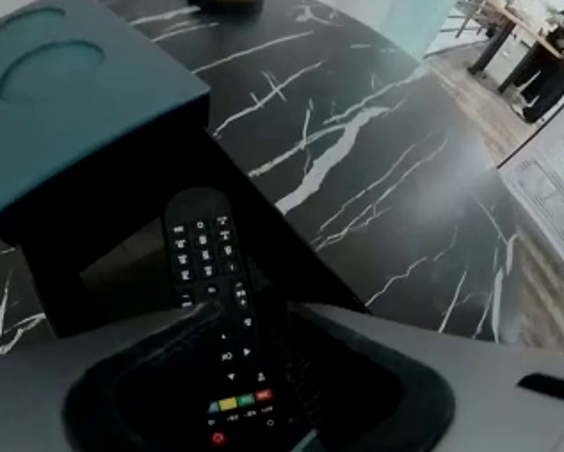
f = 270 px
depth reading for the round black marble table at 399,159 - 26.1 cm
the spot at pixel 159,4 vs the black remote control at 205,258 farther - The spot at pixel 159,4
closer: the spot at pixel 155,68 or the teal container at 72,114 - The teal container at 72,114
larger camera distance the spot at pixel 315,173 or the spot at pixel 481,75 - The spot at pixel 481,75
camera depth of the spot at pixel 468,273 - 22.4 cm
point-to-point distance the teal container at 72,114–the round black marble table at 399,159 - 28.0 cm
dist the black remote control at 205,258 to the spot at pixel 468,273 - 22.8 cm
3D dist the spot at pixel 315,173 to the spot at pixel 96,6 - 26.0 cm
